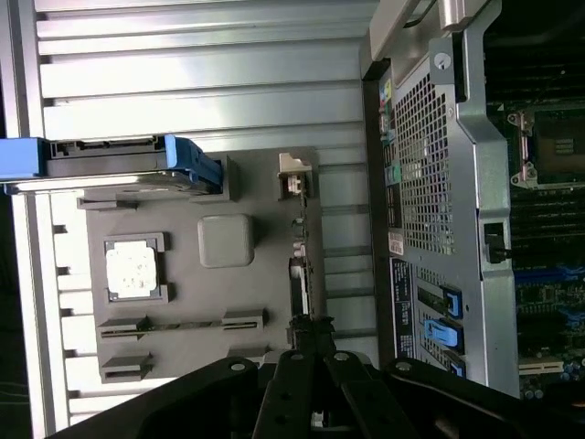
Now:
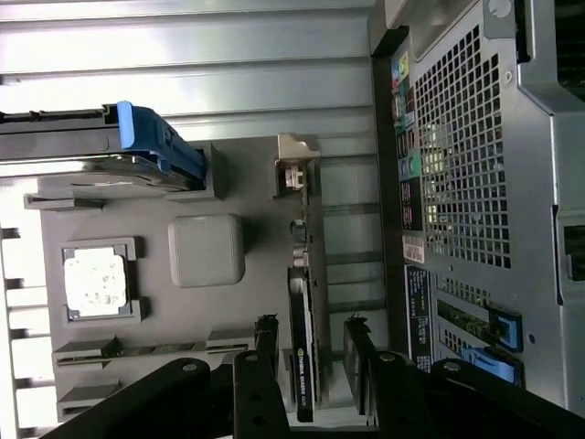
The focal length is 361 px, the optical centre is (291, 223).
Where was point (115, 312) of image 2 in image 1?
[147, 294]
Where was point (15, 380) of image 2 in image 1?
[64, 351]
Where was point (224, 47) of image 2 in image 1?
[238, 72]
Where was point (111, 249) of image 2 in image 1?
[144, 242]
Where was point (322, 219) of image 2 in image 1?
[320, 217]
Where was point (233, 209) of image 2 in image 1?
[245, 210]
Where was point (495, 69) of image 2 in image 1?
[444, 104]
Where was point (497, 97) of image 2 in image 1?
[445, 126]
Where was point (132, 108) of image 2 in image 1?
[176, 139]
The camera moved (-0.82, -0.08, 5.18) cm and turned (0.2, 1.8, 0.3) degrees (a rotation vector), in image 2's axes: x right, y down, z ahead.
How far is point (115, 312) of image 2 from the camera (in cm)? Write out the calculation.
Same point in image 1: (147, 294)
Lens distortion: small
With the camera's turn undone = (147, 294) rotated by (-0.2, -1.8, -0.3) degrees = (134, 297)
Shift in x = 134 - 115 = 19 px
Pixels from centre = 134 - 291 = -157 px
Depth = (focal length × move right - pixels from centre × move ahead) / shift = (361 × (-0.82) - (-157) × 5.18) / 19 = (-296.02 - (-813.26)) / 19 = 517.24 / 19 = 27.2 cm
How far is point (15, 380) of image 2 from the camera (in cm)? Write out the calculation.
Same point in image 1: (64, 351)
Lens distortion: small
With the camera's turn undone = (64, 351) rotated by (-0.2, -1.8, -0.3) degrees = (48, 356)
Shift in x = 48 - 15 = 33 px
Pixels from centre = 48 - 291 = -243 px
Depth = (focal length × move right - pixels from centre × move ahead) / shift = (361 × (-0.82) - (-243) × 5.18) / 33 = (-296.02 - (-1258.74)) / 33 = 962.72 / 33 = 29.2 cm
